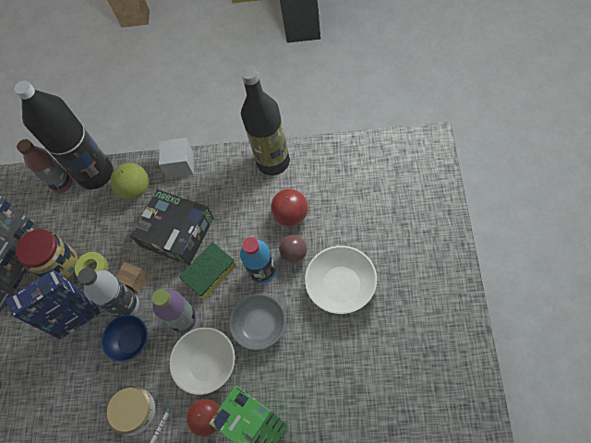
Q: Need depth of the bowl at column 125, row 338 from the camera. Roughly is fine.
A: 112 centimetres
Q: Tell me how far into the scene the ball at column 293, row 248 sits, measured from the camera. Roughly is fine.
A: 111 centimetres
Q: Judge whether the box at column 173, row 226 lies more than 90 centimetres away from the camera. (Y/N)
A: Y
